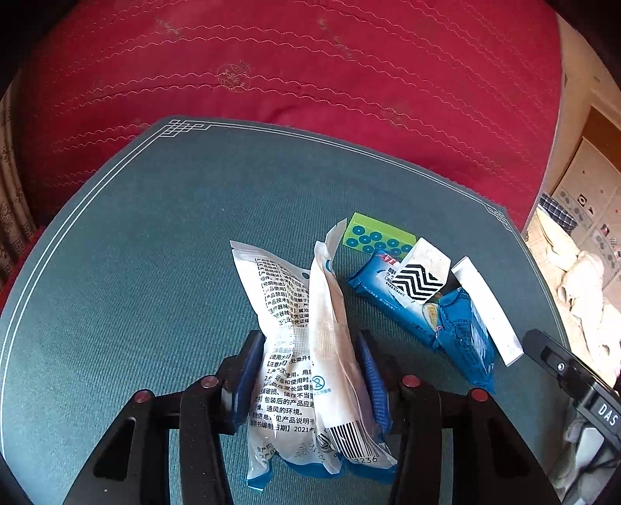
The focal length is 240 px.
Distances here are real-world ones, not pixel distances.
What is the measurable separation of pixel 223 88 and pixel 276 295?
1.400 feet

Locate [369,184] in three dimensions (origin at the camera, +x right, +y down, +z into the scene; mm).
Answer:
(76, -119, 297)

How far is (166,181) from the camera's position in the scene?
0.688 feet

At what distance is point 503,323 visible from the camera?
14.8 centimetres

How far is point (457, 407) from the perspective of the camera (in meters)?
0.065

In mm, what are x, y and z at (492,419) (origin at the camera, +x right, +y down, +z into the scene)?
(59, 47, 51)

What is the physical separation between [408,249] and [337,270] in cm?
6.5

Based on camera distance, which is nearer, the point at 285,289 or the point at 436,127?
the point at 285,289

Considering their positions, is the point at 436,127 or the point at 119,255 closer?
the point at 119,255

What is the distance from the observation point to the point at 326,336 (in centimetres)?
9.6

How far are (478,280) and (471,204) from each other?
306 mm

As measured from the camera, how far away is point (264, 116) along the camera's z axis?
1.210 feet

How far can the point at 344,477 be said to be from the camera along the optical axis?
10.2cm

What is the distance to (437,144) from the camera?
0.413 m

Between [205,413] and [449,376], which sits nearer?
[205,413]

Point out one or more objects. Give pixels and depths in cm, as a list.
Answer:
- green block (373, 235): 19.5 cm
- blue biscuit pack (458, 326): 13.8 cm
- white pouch (295, 350): 9.5 cm
- teal mat (155, 241): 16.6 cm
- red quilt (311, 70): 31.6 cm

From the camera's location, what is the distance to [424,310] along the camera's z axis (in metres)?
0.162

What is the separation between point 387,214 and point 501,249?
0.779 ft
